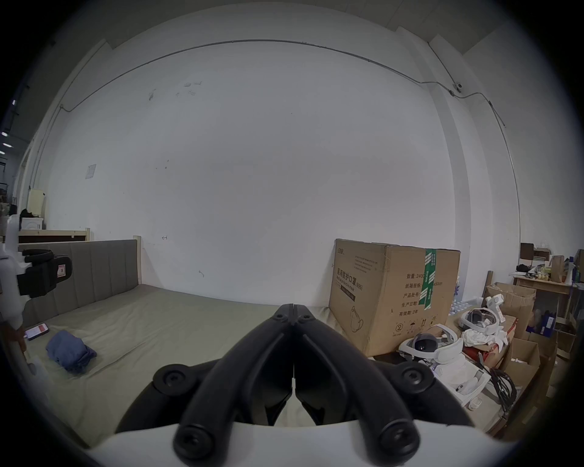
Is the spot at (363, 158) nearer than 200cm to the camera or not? yes
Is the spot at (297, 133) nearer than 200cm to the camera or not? yes
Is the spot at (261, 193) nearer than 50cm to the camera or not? no
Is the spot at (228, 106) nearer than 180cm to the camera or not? yes
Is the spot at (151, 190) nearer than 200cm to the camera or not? yes
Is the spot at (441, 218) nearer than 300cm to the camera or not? yes
